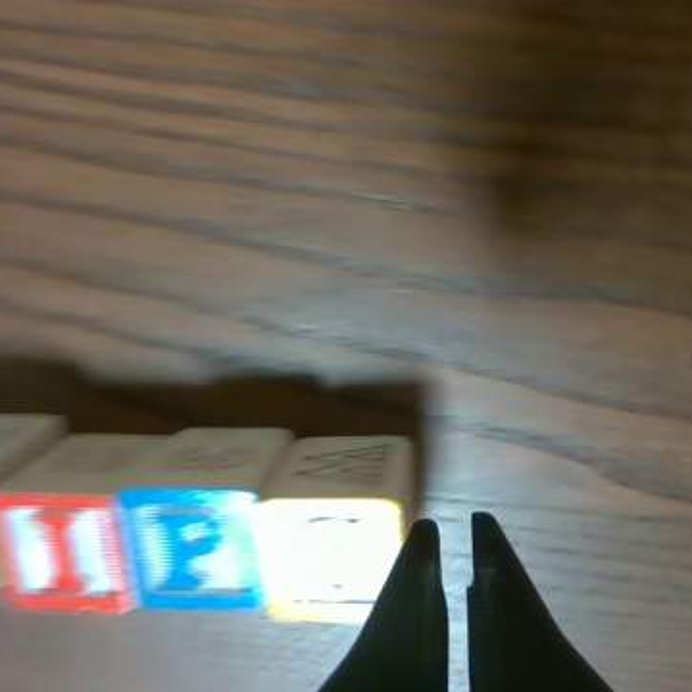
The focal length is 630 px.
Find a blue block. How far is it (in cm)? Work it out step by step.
Location: (185, 525)
Opposite edges: (128, 553), (255, 545)
Span in pixels = sqrt((255 - 128)**2 + (553 - 545)**2) = 127 px
Real span ~ 2.8 cm
Distance = focal length * real span / span in pixels = 630 * 2.8 / 127 = 13.9 cm
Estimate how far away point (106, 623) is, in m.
0.179
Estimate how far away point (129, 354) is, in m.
0.154
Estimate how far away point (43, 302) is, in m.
0.152
